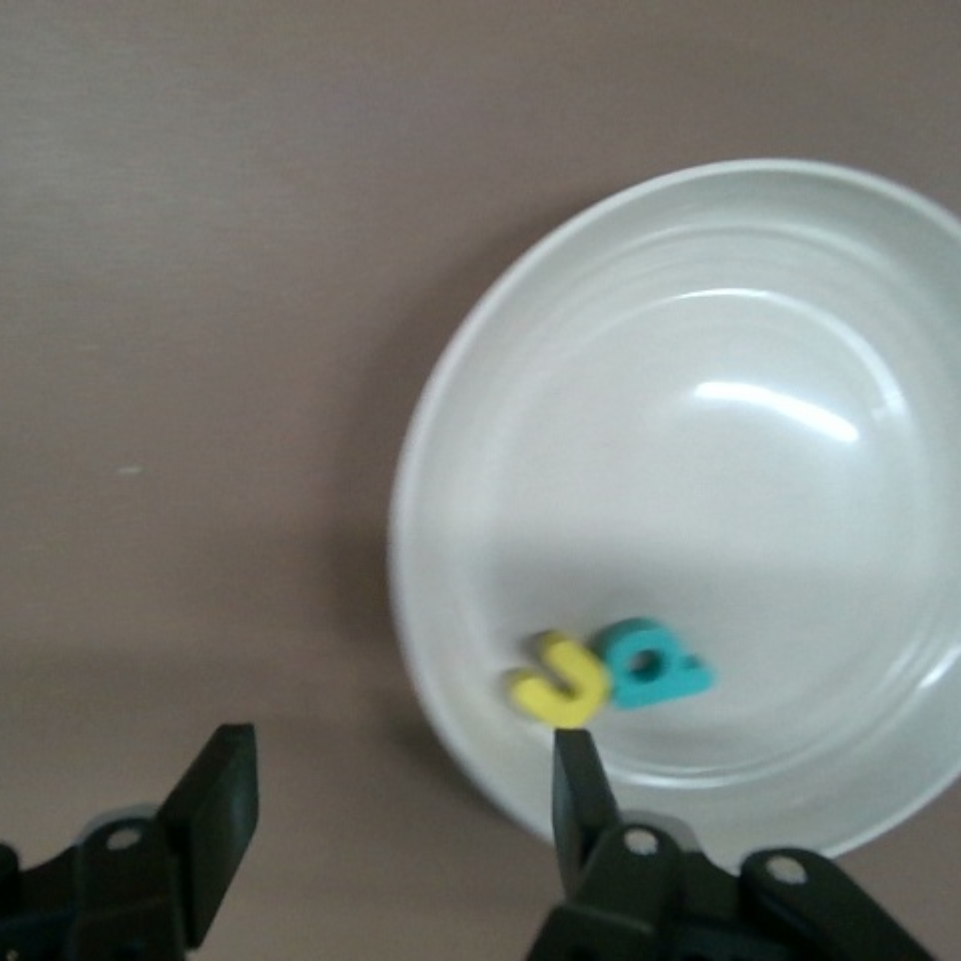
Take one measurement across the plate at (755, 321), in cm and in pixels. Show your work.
Physical span: about 19.2 cm
Opposite edges: (686, 828), (795, 162)
Span in pixels = sqrt((795 - 686)^2 + (828 - 162)^2) = 675 px
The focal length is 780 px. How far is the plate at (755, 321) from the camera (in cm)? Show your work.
Depth = focal length * physical span / span in pixels = 780 * 19.2 / 675 = 22.2 cm
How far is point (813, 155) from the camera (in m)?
0.224
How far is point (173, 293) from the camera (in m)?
0.205
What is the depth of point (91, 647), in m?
0.215
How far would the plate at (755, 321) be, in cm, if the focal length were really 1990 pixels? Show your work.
Depth = focal length * physical span / span in pixels = 1990 * 19.2 / 675 = 56.6 cm
